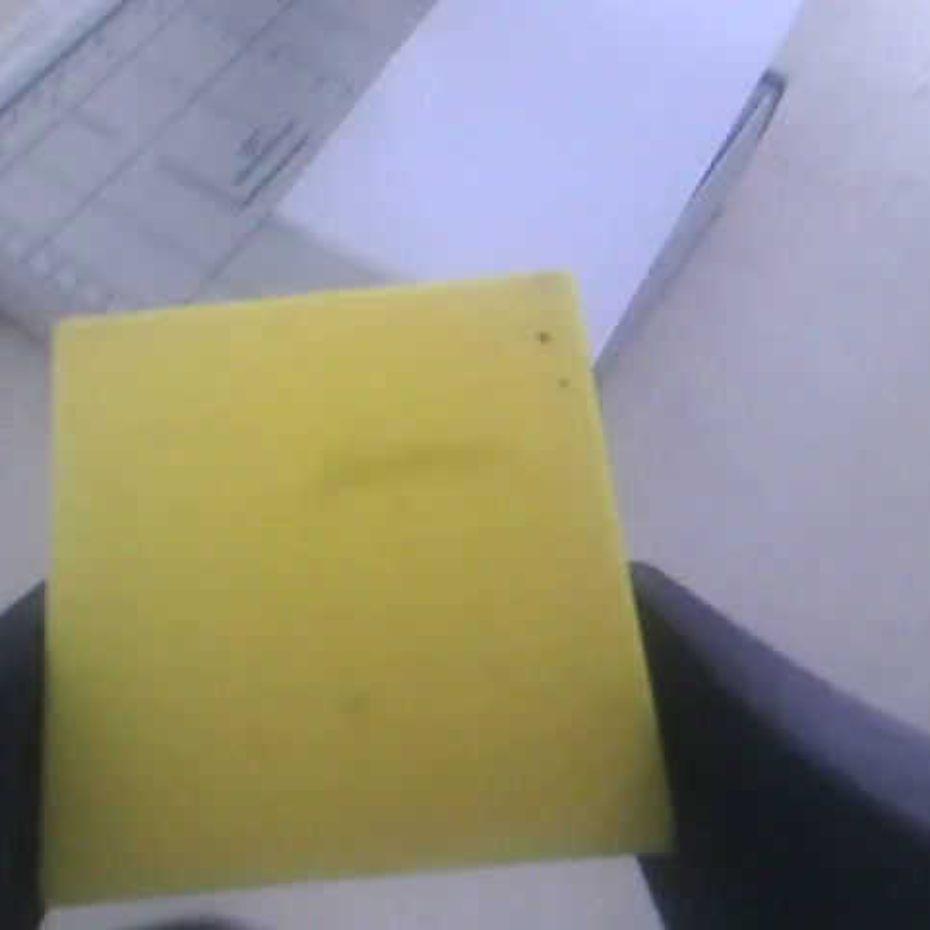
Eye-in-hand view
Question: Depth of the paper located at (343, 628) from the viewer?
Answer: About 9.8 centimetres.

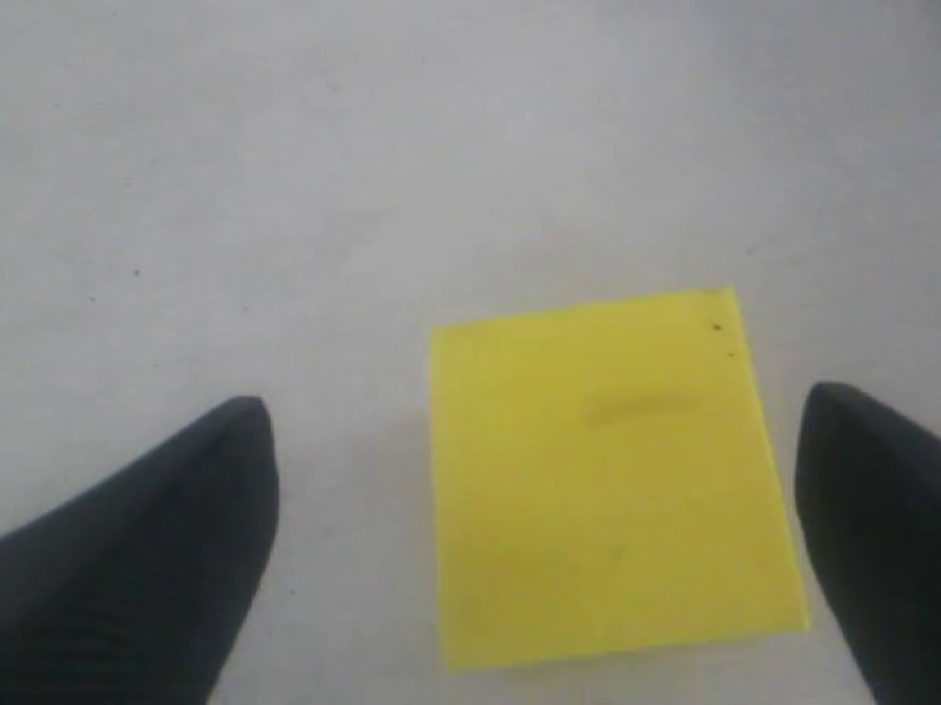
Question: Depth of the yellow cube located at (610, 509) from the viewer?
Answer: About 14.6 centimetres.

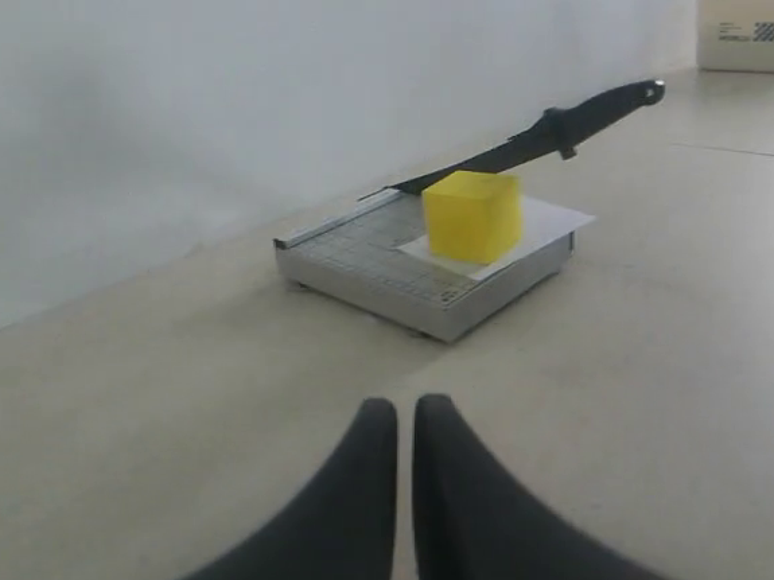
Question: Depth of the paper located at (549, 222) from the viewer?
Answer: About 62.0 centimetres.

